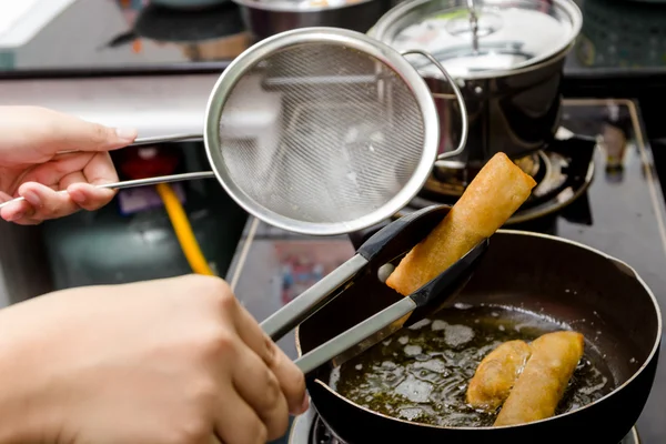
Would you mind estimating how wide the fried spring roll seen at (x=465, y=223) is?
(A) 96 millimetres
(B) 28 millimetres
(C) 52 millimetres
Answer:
B
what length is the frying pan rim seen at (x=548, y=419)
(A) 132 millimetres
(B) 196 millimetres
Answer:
B
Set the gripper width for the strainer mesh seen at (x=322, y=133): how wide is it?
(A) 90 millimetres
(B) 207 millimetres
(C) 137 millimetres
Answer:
C
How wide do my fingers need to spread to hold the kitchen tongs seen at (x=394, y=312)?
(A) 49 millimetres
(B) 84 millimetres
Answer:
A
